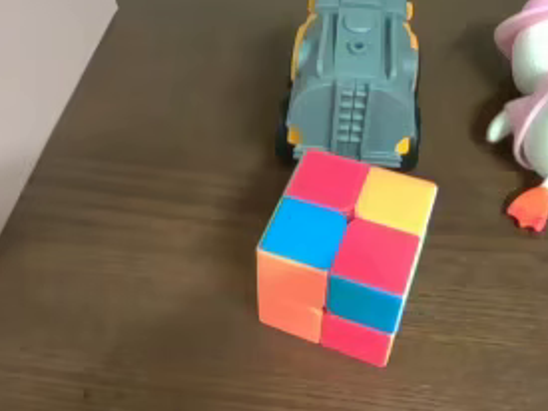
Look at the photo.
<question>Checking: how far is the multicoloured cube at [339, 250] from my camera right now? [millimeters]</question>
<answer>210</answer>
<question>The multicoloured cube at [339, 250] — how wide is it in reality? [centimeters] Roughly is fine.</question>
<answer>5</answer>
